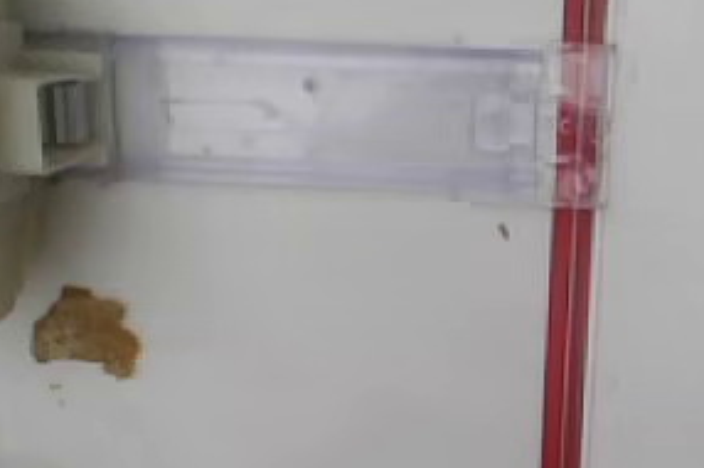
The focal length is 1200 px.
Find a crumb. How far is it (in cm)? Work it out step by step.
Location: (84, 326)
Edges: (41, 320), (140, 341)
Apparent size = √((140 - 41)² + (341 - 320)²) = 101 px
Real size ≈ 2.4 cm
Distance = focal length × real size / apparent size = 1200 × 2.4 / 101 = 28.5 cm
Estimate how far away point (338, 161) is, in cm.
28.5
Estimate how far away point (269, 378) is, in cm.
29.8
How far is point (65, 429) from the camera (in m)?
0.30
